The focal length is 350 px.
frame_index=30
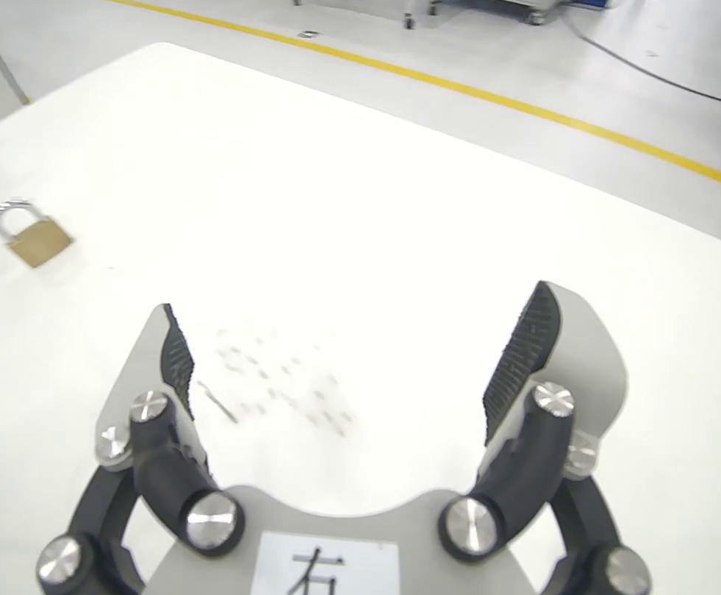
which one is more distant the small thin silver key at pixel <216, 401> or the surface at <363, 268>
The surface at <363, 268>
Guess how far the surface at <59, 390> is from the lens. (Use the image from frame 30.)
~0.235 meters
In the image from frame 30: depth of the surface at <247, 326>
~0.263 meters
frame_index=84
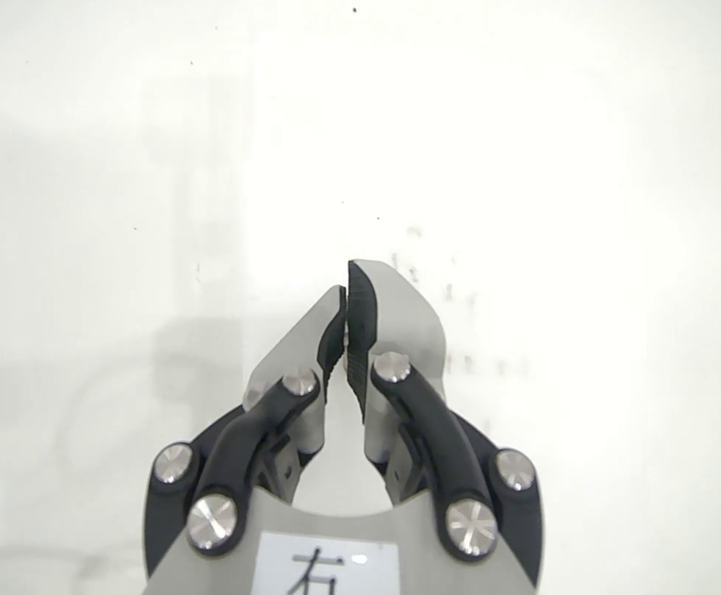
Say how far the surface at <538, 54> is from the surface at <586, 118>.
~0.044 meters
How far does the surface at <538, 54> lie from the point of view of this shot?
~0.189 meters
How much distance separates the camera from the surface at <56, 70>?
~0.152 meters
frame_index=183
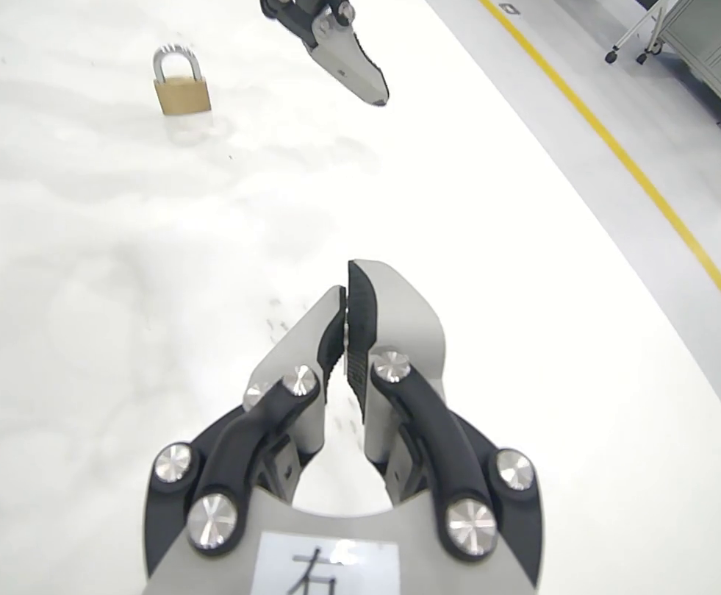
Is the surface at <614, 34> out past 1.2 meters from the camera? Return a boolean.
True
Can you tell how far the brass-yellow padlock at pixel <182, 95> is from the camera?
~0.301 meters
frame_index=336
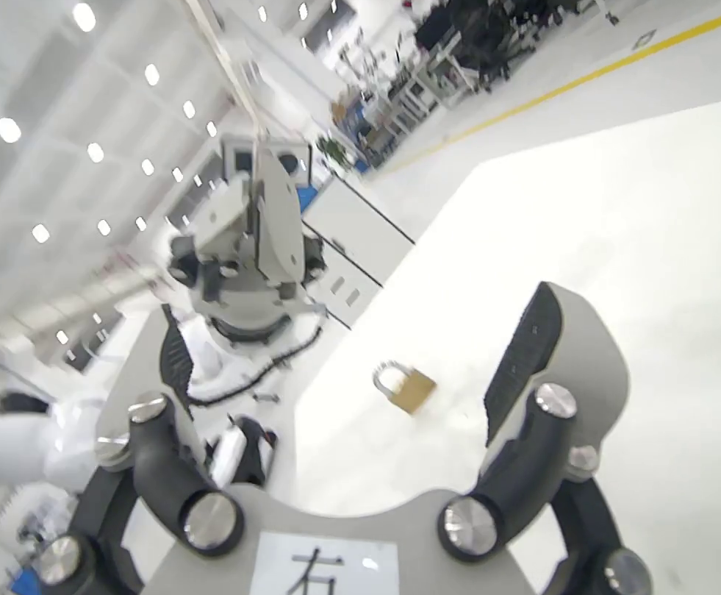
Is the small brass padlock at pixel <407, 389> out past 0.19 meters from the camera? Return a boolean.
True
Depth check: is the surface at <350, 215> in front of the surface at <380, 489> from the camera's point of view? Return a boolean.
False
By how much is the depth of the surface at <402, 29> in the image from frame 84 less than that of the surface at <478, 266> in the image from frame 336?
0.290 meters
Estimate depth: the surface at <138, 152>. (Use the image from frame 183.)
~0.292 meters
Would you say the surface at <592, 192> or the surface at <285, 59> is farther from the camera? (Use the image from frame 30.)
The surface at <285, 59>
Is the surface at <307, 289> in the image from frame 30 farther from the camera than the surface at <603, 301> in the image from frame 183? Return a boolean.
False
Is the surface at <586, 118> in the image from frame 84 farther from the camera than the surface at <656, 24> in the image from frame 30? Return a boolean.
False
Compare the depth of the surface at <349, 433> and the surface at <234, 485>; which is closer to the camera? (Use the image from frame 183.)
The surface at <234, 485>
